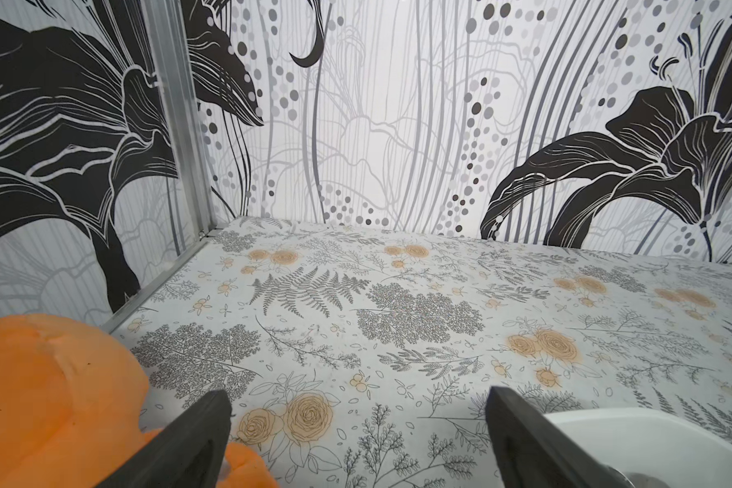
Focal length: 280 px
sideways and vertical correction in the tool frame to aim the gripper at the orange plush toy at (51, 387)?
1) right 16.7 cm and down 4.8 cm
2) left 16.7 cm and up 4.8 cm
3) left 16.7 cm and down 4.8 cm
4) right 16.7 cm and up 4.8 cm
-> 3
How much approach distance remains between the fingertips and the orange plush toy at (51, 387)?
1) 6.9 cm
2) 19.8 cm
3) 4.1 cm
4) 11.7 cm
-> 3
